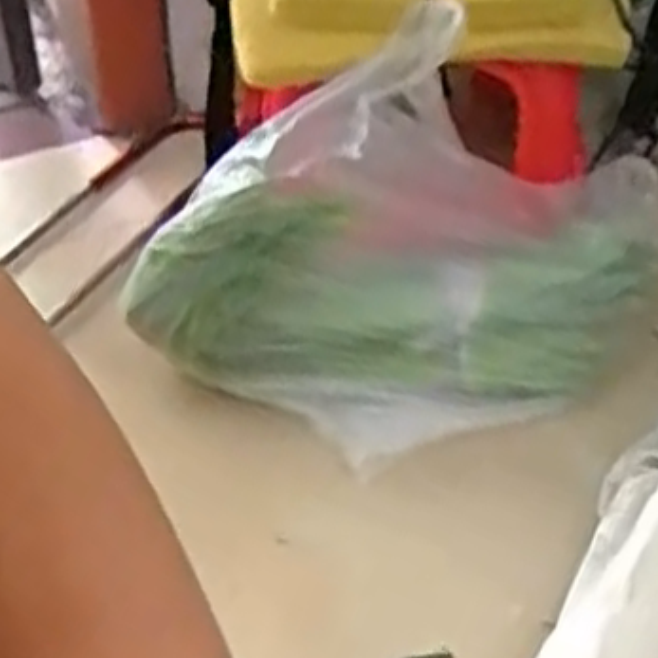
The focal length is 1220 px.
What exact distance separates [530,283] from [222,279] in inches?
9.29

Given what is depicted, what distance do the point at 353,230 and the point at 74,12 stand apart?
19.74 inches

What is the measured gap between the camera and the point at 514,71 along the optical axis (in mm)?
970

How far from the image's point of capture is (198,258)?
920 mm

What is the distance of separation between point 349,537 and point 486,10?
15.91 inches

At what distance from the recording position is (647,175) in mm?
969

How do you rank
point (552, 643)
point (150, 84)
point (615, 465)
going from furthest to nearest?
point (150, 84) > point (615, 465) > point (552, 643)

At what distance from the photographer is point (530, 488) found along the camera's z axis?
2.976 feet

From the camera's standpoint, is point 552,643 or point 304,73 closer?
point 552,643

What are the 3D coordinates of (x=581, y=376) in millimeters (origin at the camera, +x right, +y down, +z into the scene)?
(197, 37, 951)

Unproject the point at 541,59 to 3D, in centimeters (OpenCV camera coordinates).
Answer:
(16.2, -20.4, 94.6)

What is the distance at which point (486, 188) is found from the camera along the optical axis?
93.8 cm

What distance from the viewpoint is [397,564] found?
0.912 meters

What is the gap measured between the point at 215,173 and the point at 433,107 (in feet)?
0.564

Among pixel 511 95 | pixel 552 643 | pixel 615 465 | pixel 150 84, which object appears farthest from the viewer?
pixel 150 84

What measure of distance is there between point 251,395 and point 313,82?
24.8 centimetres

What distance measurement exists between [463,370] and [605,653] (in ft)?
1.040

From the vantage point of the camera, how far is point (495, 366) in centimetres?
95.2

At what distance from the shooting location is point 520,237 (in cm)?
93.6

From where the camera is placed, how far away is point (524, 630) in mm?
831

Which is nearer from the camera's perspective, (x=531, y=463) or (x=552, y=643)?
(x=552, y=643)

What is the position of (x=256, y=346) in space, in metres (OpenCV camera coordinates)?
(-0.056, 0.014, 0.942)
